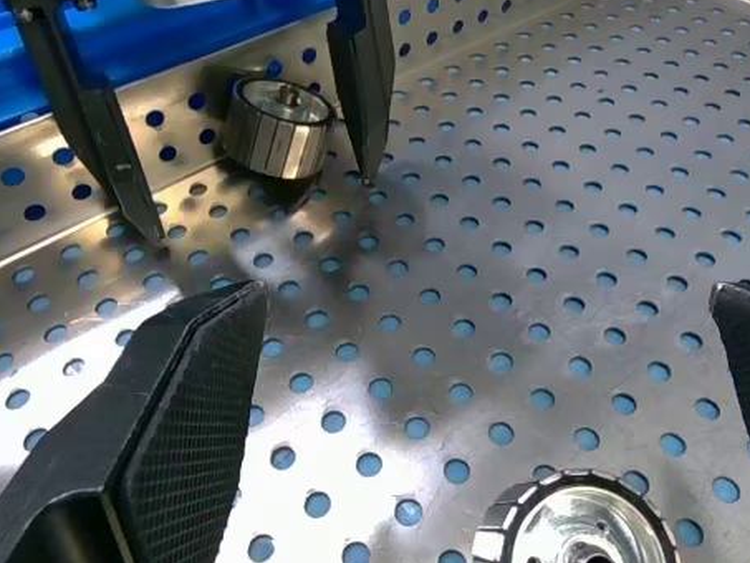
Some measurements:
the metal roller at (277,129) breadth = 3.5 centimetres
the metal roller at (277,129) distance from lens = 21.2 centimetres
